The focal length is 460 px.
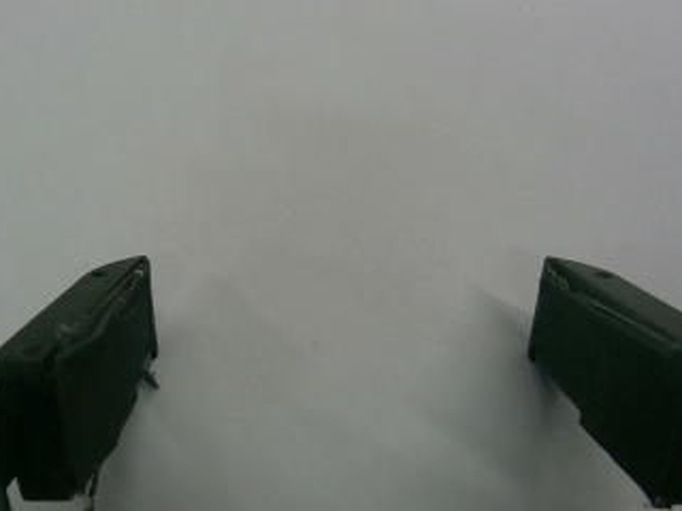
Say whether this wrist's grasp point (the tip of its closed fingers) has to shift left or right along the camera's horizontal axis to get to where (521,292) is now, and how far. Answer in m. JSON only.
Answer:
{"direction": "right", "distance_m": 0.044}

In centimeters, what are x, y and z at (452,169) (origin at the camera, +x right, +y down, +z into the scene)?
(3.1, -2.4, 13.3)

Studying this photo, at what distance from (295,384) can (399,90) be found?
94 millimetres

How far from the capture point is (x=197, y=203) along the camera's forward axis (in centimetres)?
12.1

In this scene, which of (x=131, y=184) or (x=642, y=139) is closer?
(x=131, y=184)

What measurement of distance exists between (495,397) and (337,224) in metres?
0.055

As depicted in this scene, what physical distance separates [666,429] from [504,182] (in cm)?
8.1

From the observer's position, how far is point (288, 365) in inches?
4.13

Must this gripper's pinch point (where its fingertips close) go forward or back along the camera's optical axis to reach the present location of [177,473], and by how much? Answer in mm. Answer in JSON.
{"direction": "back", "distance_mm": 20}

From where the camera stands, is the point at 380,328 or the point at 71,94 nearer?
the point at 380,328

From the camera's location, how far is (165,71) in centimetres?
14.2

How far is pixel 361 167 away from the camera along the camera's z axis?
13.1 cm

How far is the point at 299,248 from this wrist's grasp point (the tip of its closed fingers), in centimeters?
1.4

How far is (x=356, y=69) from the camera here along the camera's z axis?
148 mm

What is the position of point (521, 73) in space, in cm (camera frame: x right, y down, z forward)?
(5.7, -5.8, 15.2)

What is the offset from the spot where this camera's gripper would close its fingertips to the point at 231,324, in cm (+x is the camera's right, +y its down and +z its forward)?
(-2.6, 1.0, -0.5)

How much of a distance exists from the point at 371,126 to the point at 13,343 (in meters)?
0.107

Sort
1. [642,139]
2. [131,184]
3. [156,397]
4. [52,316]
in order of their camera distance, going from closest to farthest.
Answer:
[52,316] → [156,397] → [131,184] → [642,139]

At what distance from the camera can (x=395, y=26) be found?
15.8cm

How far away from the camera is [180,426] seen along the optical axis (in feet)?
0.317

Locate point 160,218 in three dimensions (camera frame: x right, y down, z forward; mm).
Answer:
(-48, -10, 118)

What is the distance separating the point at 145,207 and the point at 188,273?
24mm

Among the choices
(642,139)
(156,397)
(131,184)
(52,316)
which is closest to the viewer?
(52,316)

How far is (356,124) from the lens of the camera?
13.7 cm

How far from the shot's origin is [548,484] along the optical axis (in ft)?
0.325

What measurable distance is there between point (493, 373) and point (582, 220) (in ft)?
0.168

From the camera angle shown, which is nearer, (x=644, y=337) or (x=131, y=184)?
(x=644, y=337)
